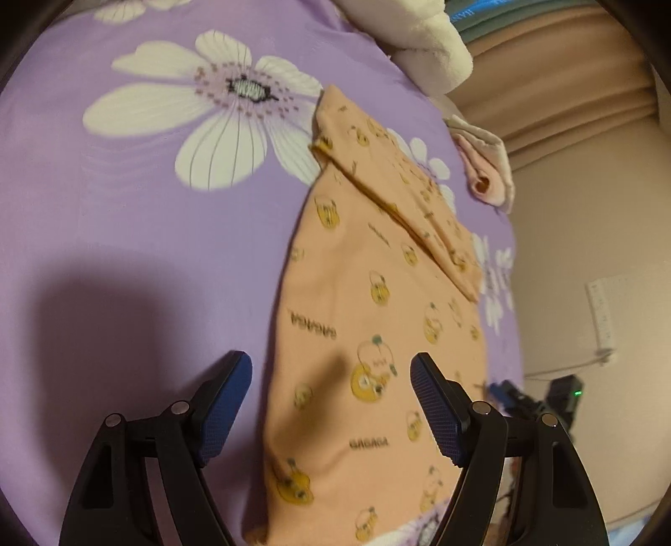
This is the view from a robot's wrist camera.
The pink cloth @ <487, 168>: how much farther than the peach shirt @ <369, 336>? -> Roughly 13.9 inches
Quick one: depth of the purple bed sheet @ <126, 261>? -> Roughly 3.4 inches
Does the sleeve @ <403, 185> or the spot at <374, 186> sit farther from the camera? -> The sleeve @ <403, 185>
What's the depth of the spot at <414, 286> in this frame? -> Roughly 9.6 inches
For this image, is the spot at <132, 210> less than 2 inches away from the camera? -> No
